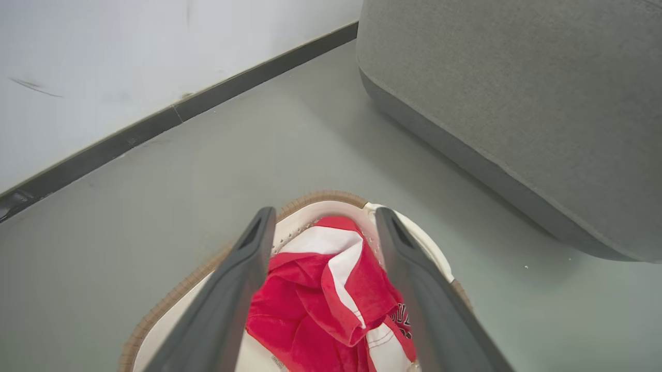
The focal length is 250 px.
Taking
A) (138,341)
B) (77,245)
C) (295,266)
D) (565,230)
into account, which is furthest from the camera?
(77,245)

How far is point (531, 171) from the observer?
341 mm

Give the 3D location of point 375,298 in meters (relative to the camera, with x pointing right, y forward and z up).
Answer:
(0.054, 0.301, -0.123)

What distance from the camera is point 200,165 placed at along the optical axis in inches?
20.28

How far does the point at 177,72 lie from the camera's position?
0.495m

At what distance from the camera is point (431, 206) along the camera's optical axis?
1.601 ft

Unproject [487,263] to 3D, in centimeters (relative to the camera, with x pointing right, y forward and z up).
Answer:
(27.8, 43.5, -11.8)

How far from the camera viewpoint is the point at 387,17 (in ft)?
1.235

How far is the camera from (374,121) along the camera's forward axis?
59.6cm

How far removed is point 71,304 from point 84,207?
0.599 ft

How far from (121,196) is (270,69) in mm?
444

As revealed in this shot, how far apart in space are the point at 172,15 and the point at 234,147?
25.5 centimetres

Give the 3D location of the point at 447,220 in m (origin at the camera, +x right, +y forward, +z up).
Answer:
(0.223, 0.474, -0.044)

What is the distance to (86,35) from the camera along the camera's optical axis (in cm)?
36.3

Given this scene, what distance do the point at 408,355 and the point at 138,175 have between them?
1.882 feet

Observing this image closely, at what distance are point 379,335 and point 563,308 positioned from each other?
0.360m

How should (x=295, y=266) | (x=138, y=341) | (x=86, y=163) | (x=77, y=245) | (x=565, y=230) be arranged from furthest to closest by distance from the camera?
(x=86, y=163)
(x=77, y=245)
(x=565, y=230)
(x=295, y=266)
(x=138, y=341)

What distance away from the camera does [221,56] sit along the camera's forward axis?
1.754 ft

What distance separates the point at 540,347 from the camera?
370 millimetres

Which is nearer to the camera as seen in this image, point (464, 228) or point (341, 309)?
point (341, 309)

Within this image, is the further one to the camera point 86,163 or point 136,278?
point 86,163

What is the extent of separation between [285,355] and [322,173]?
325 millimetres

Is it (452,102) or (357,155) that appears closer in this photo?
(452,102)
